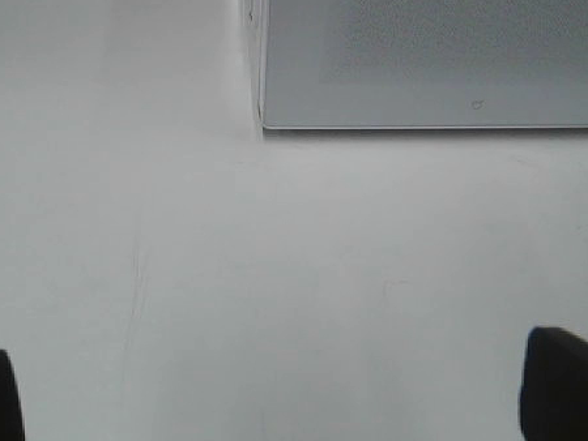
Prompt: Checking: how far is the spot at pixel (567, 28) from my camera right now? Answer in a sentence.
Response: The z-distance from the camera to the spot at pixel (567, 28) is 0.493 metres.

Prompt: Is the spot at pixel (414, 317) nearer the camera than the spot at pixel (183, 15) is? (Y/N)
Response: Y.

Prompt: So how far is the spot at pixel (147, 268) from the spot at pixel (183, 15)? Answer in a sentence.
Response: Going straight from the spot at pixel (147, 268) to the spot at pixel (183, 15) covers 0.332 metres.

